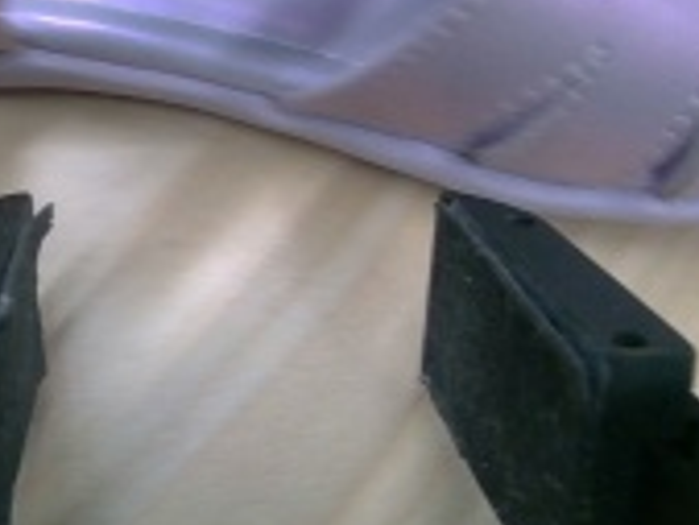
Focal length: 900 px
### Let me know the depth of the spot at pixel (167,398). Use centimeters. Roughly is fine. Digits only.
11

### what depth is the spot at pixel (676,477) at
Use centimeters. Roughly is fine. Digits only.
8

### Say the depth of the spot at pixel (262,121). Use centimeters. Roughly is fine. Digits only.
12

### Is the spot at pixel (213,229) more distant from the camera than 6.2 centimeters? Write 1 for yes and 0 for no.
1

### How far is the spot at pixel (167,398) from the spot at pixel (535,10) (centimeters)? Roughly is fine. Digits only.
6

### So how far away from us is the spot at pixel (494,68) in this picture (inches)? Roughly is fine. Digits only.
4

